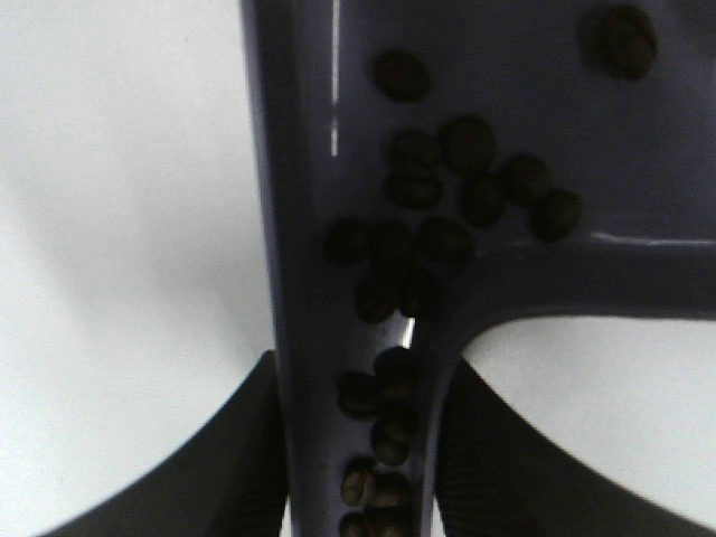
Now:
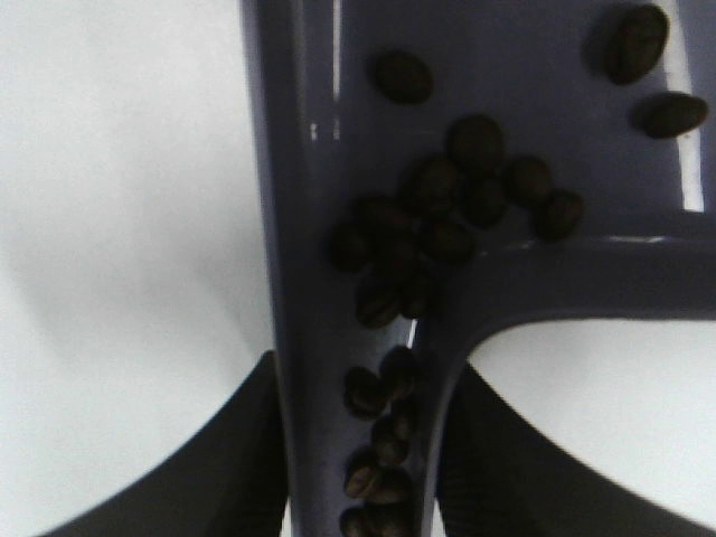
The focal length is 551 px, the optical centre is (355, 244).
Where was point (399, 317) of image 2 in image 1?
moved
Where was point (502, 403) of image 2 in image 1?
on the gripper
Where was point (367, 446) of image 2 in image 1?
moved
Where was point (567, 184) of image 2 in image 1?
moved
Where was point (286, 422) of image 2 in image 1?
on the gripper
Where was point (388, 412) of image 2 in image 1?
moved
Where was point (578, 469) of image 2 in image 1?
on the gripper
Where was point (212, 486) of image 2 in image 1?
on the gripper
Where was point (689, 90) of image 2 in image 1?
out of view
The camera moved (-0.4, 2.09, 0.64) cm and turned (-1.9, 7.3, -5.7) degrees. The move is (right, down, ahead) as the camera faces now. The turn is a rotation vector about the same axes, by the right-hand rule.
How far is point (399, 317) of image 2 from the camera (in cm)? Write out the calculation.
In image 1: it moved, so can't triangulate
Depth by eye ≈ 12.4 cm
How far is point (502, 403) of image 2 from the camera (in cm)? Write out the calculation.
In image 1: it moves with the camera, so can't triangulate
Depth by eye ≈ 9.3 cm
